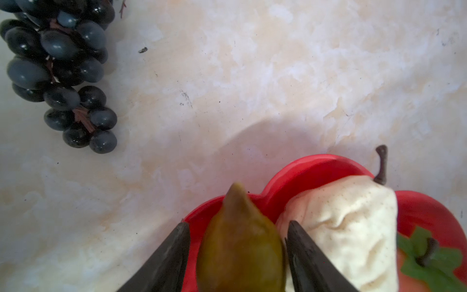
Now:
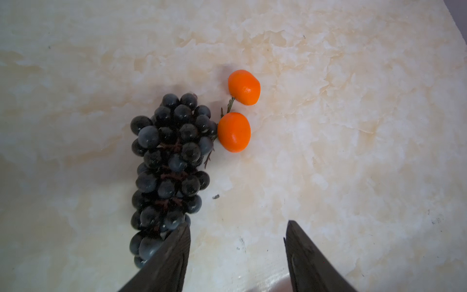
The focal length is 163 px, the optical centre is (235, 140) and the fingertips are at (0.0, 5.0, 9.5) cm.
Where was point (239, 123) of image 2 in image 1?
out of view
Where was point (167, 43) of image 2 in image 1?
out of view
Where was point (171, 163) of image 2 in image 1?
out of view
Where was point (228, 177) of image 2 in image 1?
[155, 25]
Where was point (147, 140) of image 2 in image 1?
out of view
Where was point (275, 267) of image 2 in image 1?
[232, 119]
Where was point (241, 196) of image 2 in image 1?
[176, 46]
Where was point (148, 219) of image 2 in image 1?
[20, 43]
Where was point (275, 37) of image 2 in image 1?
out of view
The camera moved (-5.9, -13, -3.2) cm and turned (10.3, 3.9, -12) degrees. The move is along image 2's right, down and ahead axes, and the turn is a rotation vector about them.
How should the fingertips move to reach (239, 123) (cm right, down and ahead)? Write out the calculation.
Same point in image 1: out of view, so can't triangulate
Depth by eye ≈ 17.5 cm
Right of the camera ≈ 0.4 cm
Down from the camera ≈ -1.6 cm
Offset = (right, down, depth) - fingertips = (0.4, -1.6, 17.5) - (0.0, 5.0, 9.5) = (0.4, -6.6, 8.0) cm
Is that point where the fingertips would close? no
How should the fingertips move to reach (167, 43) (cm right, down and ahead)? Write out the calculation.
Same point in image 1: out of view, so can't triangulate
Depth by eye ≈ 21.6 cm
Right of the camera ≈ -9.0 cm
Down from the camera ≈ -11.9 cm
Offset = (right, down, depth) - fingertips = (-9.0, -11.9, 21.6) - (0.0, 5.0, 9.5) = (-9.0, -16.9, 12.1) cm
Is that point where the fingertips would close? no
